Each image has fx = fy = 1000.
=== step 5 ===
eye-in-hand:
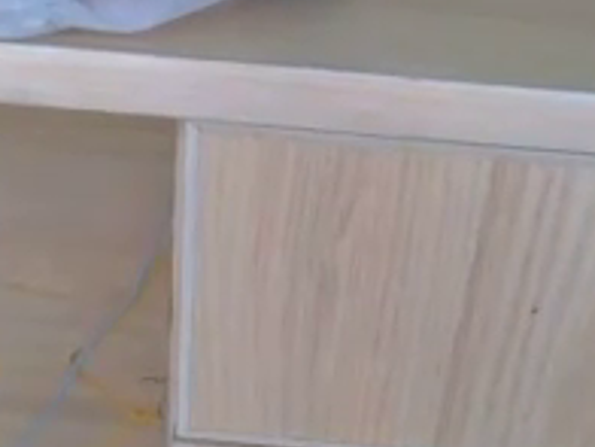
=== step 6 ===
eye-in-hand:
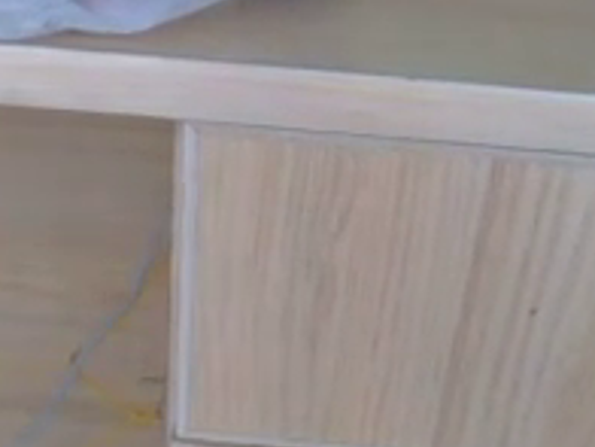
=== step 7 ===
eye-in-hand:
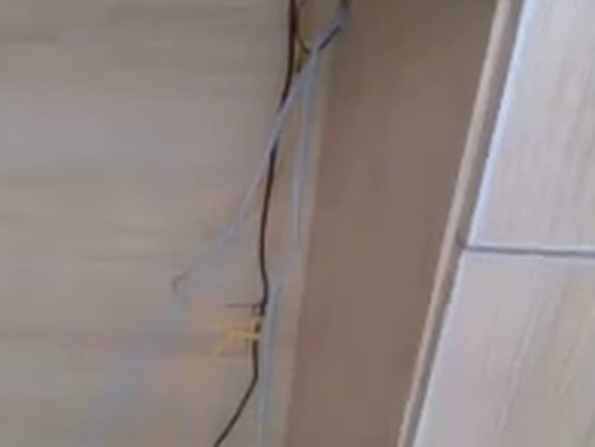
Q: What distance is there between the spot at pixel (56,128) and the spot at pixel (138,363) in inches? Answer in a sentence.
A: The actual distance between the spot at pixel (56,128) and the spot at pixel (138,363) is close to 11.3 inches.
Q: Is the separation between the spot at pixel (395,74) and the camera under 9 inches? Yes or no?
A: no
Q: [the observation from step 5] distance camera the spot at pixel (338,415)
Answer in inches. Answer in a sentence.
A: Along the camera's viewing axis, the spot at pixel (338,415) is 13.1 inches out.
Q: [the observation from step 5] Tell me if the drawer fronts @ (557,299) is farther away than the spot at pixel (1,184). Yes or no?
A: no
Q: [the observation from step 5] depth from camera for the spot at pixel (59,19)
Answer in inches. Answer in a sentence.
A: The spot at pixel (59,19) lies at roughly 10.2 inches from the camera.
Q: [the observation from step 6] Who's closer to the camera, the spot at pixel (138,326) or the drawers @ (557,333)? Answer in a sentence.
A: Measured from the camera, the closer of the spot at pixel (138,326) and the drawers @ (557,333) is the drawers @ (557,333).
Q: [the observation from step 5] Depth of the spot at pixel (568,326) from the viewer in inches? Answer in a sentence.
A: From the lens, the spot at pixel (568,326) is about 12.0 inches away.
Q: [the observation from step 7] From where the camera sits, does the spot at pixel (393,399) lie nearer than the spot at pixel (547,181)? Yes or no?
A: no
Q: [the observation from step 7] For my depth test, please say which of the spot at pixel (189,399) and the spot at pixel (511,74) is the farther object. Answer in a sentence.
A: From the camera's viewpoint, the farther of the spot at pixel (189,399) and the spot at pixel (511,74) is the spot at pixel (189,399).
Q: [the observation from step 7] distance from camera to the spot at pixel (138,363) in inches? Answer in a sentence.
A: From the look of it, the spot at pixel (138,363) is 41.2 inches from the camera.
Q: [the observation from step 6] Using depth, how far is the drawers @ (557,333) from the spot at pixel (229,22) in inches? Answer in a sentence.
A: The Euclidean distance from the drawers @ (557,333) to the spot at pixel (229,22) measures 5.3 inches.
